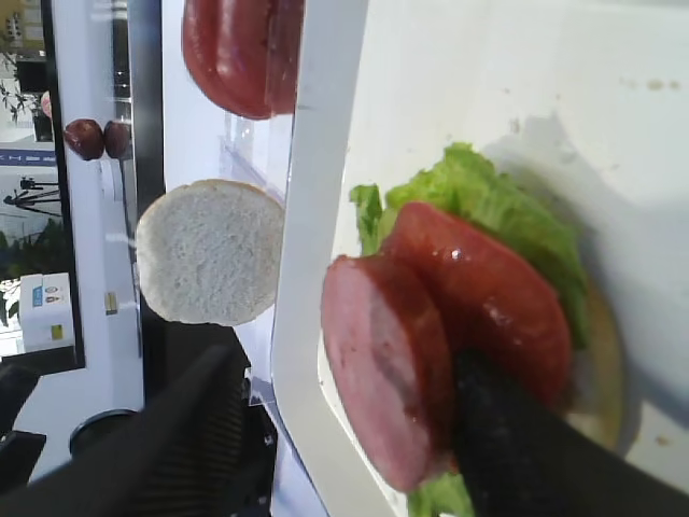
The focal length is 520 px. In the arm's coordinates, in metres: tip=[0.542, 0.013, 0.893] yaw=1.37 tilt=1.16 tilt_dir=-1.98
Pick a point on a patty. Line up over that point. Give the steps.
Patty: at (387, 372)
Where the gripper would land: (383, 380)
Offset right in the image ≈ 0.002 m
Offset up in the image ≈ 0.004 m
Image right, in the arm's axes = (cos(yaw), sin(yaw)) = (cos(1.37), sin(1.37)) = (0.199, 0.980)
Image up, in the arm's axes = (-sin(yaw), cos(yaw)) = (-0.980, 0.199)
Move = offset right × image right + offset up × image up = 0.002 × (0.199, 0.980) + 0.004 × (-0.980, 0.199) = (-0.004, 0.003) m
Goal = tip + move = (0.542, 0.013) + (-0.004, 0.003) = (0.538, 0.016) m
Distance to move = √((-0.004)² + 0.003²) = 0.005 m
Lined up already (within 0.02 m)? 0.005 < 0.02, so yes
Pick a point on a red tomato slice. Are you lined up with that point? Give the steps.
Red tomato slice: at (490, 291)
Where the gripper would land: (383, 380)
Offset right in the image ≈ 0.008 m
Offset up in the image ≈ 0.022 m
Image right, in the arm's axes = (cos(yaw), sin(yaw)) = (cos(1.37), sin(1.37)) = (0.199, 0.980)
Image up, in the arm's axes = (-sin(yaw), cos(yaw)) = (-0.980, 0.199)
Move = offset right × image right + offset up × image up = 0.008 × (0.199, 0.980) + 0.022 × (-0.980, 0.199) = (-0.020, 0.012) m
Goal = tip + move = (0.542, 0.013) + (-0.020, 0.012) = (0.522, 0.025) m
Distance to move = √((-0.020)² + 0.012²) = 0.023 m
Lined up (within 0.02 m)? 0.023 ≥ 0.02, so no
